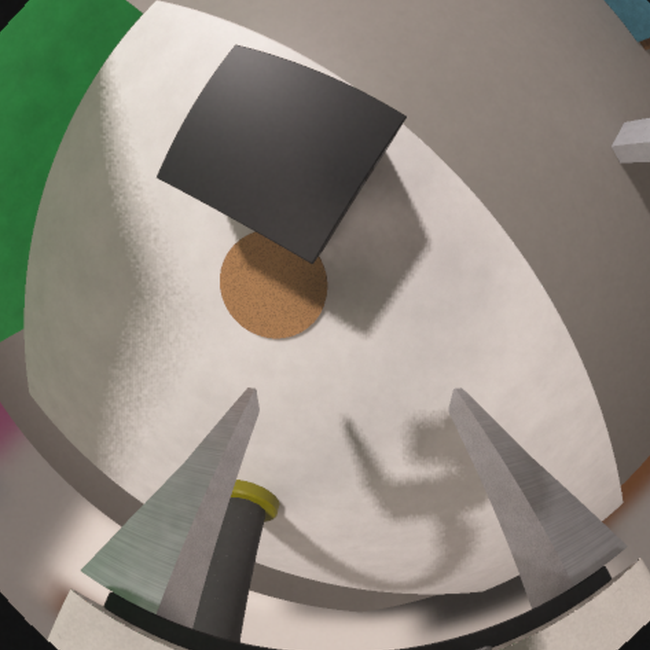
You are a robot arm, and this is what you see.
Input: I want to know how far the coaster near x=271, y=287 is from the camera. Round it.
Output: Maybe 0.21 m.
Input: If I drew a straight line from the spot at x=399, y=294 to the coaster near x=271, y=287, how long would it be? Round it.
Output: The distance is about 0.10 m.
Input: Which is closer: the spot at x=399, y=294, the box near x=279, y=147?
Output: Going with the box near x=279, y=147.
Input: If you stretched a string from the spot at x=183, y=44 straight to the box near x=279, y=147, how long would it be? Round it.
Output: 0.21 m
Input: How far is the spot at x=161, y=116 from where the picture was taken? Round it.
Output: The depth is 0.16 m.
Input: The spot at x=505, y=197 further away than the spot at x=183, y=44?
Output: yes
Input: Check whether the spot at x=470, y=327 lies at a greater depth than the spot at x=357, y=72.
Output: no
